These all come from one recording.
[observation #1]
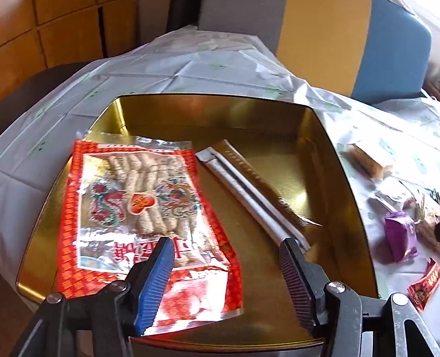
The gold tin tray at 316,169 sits 26.7 centimeters from the camera.
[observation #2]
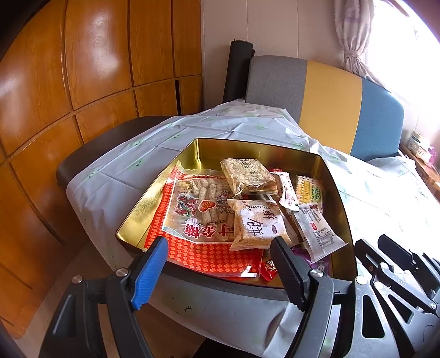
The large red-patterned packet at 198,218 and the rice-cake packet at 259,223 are 8.6 centimeters apart.
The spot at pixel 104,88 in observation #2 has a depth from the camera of 57.1 centimeters.
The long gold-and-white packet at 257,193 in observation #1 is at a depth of 22.2 centimeters.
